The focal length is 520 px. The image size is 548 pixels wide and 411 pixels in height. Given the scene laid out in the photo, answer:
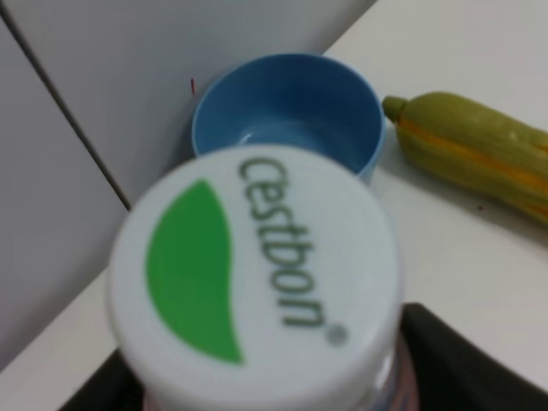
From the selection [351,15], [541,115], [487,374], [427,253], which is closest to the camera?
[487,374]

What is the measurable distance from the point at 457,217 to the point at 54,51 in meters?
0.230

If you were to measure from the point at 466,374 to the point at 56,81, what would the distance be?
0.678 ft

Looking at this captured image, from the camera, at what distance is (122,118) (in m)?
0.270

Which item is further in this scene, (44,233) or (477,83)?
(477,83)

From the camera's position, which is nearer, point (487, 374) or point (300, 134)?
point (487, 374)

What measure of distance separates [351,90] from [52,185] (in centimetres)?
17.1

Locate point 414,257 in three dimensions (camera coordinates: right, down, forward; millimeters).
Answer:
(80, 29, 299)

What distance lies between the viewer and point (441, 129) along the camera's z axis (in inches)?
11.64

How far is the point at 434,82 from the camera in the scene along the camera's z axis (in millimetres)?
368

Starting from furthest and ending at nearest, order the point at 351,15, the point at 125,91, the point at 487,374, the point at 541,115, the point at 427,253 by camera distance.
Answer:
the point at 351,15, the point at 541,115, the point at 427,253, the point at 125,91, the point at 487,374

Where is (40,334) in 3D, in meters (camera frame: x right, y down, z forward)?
(-0.128, 0.071, 0.289)

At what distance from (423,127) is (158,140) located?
0.153m

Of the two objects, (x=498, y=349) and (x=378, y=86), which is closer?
(x=498, y=349)

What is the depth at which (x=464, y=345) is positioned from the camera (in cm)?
8.5

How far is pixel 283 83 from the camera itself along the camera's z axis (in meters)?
0.324

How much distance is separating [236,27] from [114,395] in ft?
0.854

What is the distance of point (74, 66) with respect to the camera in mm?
229

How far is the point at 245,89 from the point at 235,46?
0.025 meters

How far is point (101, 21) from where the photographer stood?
0.227m

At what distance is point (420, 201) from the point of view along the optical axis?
31.8 centimetres

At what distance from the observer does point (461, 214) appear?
31.2cm

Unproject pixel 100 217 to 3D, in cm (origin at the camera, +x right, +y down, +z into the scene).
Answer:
(-9.8, 0.7, 29.7)
